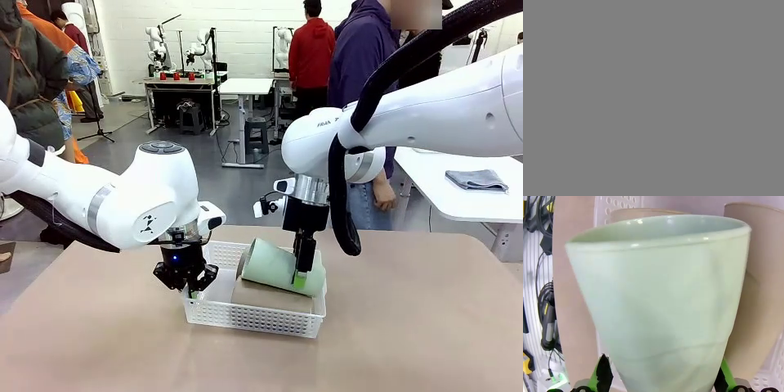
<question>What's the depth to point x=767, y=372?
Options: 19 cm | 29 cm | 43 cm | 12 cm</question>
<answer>19 cm</answer>
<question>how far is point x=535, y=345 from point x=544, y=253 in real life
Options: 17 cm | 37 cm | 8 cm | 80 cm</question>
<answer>37 cm</answer>
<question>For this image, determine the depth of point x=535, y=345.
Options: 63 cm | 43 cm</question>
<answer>63 cm</answer>
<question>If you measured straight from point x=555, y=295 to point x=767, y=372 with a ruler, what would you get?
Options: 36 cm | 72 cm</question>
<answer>36 cm</answer>
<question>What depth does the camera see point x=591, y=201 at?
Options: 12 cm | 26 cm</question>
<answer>26 cm</answer>
